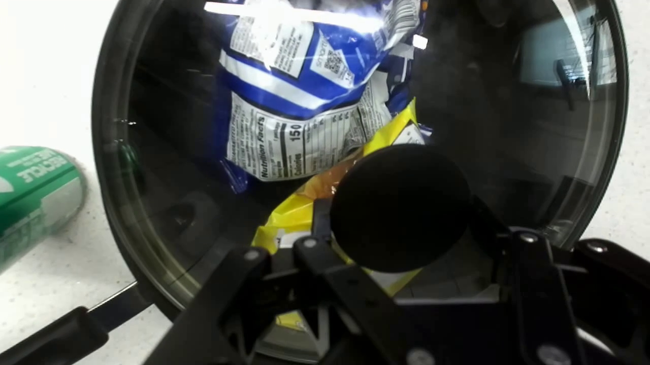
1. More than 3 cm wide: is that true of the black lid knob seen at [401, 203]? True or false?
True.
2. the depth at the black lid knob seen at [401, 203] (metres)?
About 0.151 m from the camera.
